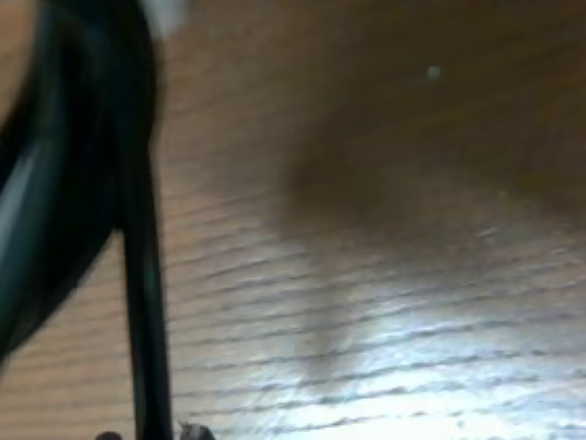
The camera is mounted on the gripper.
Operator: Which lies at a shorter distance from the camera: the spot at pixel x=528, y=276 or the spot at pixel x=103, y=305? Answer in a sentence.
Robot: In the comparison between the spot at pixel x=528, y=276 and the spot at pixel x=103, y=305, the closer to the camera is the spot at pixel x=528, y=276.
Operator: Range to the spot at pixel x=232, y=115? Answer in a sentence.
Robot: The depth of the spot at pixel x=232, y=115 is 5.6 inches.
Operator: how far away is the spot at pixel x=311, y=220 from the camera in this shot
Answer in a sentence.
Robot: The camera sees the spot at pixel x=311, y=220 at a depth of 5.6 inches.
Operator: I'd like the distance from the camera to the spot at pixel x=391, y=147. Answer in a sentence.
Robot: The spot at pixel x=391, y=147 sits 5.4 inches from the camera.
